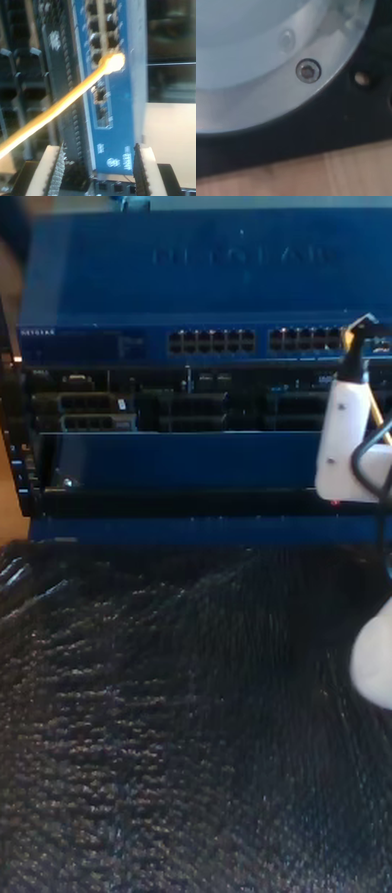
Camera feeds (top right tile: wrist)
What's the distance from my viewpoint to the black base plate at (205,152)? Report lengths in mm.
It's 165 mm away.
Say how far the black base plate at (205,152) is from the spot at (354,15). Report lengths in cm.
6 cm or so.
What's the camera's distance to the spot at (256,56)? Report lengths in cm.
Somewhere near 12 cm.
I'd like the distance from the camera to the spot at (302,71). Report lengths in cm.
Close to 15 cm.
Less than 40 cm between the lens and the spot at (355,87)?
yes
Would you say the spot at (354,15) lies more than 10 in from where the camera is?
no
